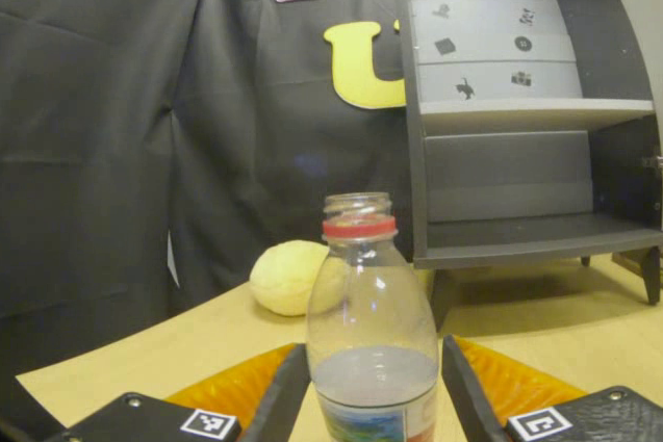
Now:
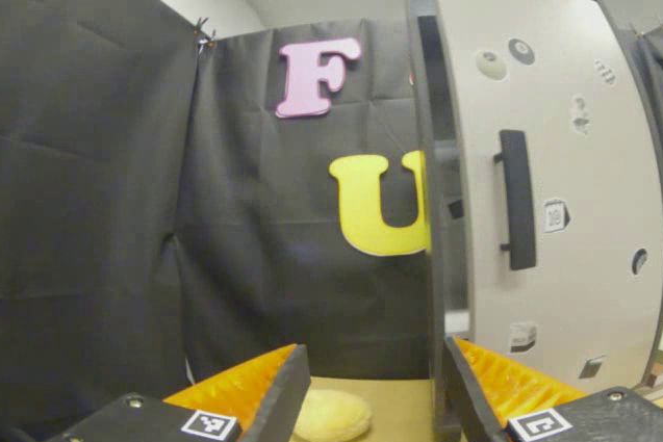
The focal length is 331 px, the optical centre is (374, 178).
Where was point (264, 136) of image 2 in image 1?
[264, 18]
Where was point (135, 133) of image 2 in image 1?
[143, 22]
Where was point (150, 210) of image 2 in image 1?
[150, 87]
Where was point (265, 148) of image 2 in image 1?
[264, 26]
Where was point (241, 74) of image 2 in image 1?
out of view
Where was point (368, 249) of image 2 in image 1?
[359, 101]
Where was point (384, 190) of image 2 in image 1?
[376, 50]
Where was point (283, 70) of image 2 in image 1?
out of view
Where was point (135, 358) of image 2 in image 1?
[117, 231]
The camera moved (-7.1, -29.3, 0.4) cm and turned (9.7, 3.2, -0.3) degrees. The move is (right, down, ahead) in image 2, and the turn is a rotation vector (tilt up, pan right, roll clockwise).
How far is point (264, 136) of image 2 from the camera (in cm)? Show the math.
In image 1: (264, 18)
Lens distortion: too large to triangulate
Depth ~ 101.4 cm
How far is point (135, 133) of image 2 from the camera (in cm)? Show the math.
In image 1: (143, 22)
Lens distortion: too large to triangulate
Depth ~ 80.8 cm
